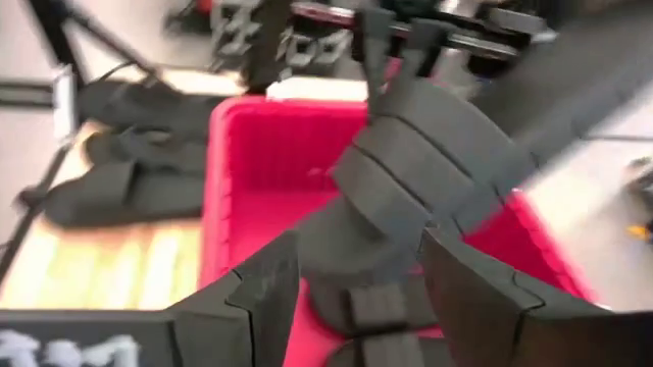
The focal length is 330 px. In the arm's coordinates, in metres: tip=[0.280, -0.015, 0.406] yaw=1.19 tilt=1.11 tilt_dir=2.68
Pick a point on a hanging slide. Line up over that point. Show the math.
Hanging slide: at (409, 174)
Going straight down, the gripper lands: below the image
Offset right in the image ≈ 0.050 m
Offset up in the image ≈ 0.087 m
Image right, in the arm's axes = (cos(yaw), sin(yaw)) = (cos(1.19), sin(1.19)) = (0.372, 0.928)
Image up, in the arm's axes = (-sin(yaw), cos(yaw)) = (-0.928, 0.372)
Move = offset right · image right + offset up · image up = 0.050 · (0.372, 0.928) + 0.087 · (-0.928, 0.372) = (-0.062, 0.079) m
New position = tip + move = (0.280, -0.015) + (-0.062, 0.079) = (0.218, 0.064) m
Length of the move = √((-0.062)² + 0.079²) = 0.100 m
Already lined up (within 0.02 m)? 0.100 ≥ 0.02, so no
